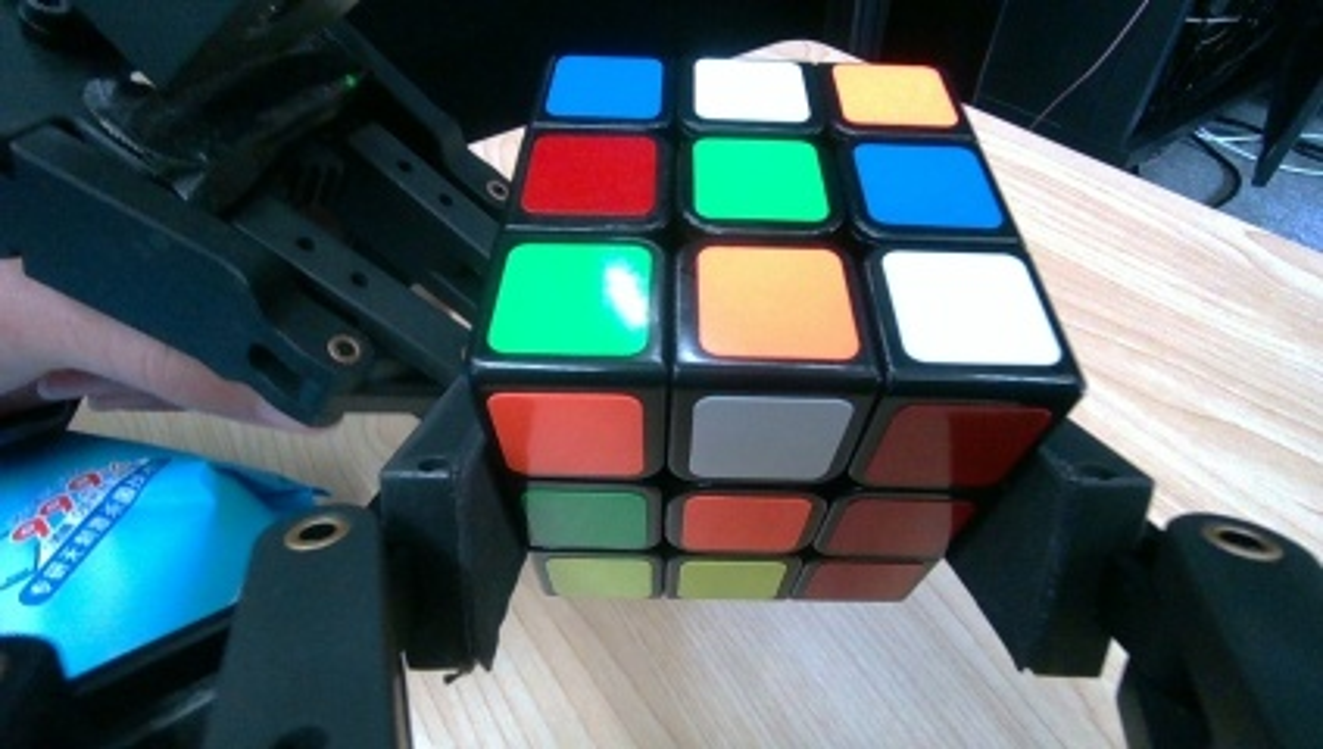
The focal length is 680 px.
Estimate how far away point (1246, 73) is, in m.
1.441
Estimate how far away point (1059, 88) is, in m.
1.237
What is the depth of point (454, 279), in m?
0.144
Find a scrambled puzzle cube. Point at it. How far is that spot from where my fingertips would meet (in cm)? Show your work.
Where the fingertips would meet: at (714, 425), depth ≈ 11.2 cm
Scrambled puzzle cube: at (772, 294), depth ≈ 5.9 cm
Forward = object depth - fingertip depth = 5.9 - 11.2 = -5.3 cm
Right of the fingertips ≈ 0.1 cm
Down from the fingertips ≈ -1.5 cm
Total distance = sqrt(forward^2 + right^2 + down^2) = sqrt((-5.3)^2 + 0.1^2 + (-1.5)^2) = 5.5 cm
